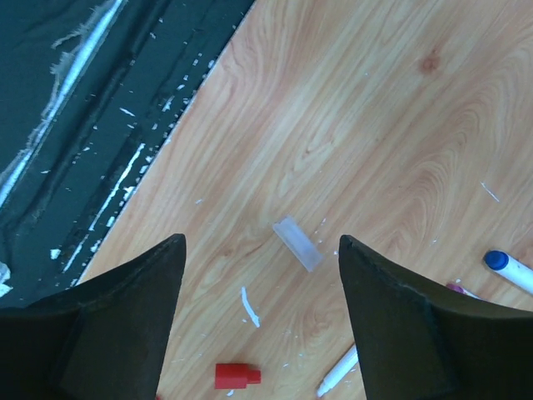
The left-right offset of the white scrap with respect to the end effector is 0.2 in to the left.
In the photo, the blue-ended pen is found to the right of the gripper.
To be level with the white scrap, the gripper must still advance 0.4 in.
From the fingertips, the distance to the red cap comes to 5.4 in.
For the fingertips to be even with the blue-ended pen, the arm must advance 1.2 in.
